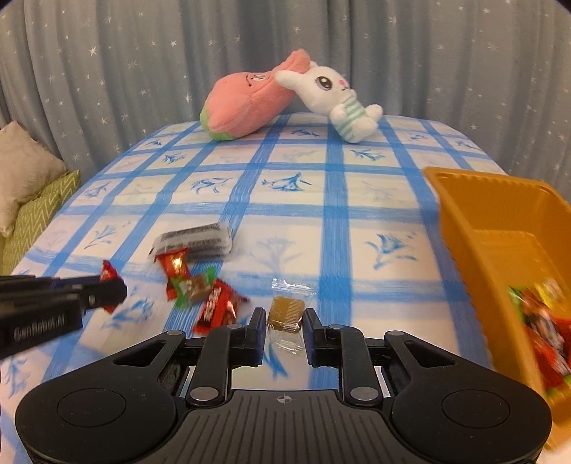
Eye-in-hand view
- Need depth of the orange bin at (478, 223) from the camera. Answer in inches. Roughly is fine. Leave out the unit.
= 10
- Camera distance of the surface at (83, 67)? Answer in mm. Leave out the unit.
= 585
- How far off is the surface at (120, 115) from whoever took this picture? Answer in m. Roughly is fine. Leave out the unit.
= 0.73
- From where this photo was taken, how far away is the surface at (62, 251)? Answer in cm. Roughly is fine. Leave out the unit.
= 29
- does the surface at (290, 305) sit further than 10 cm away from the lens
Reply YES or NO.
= YES
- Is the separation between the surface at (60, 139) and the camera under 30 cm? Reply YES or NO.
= NO
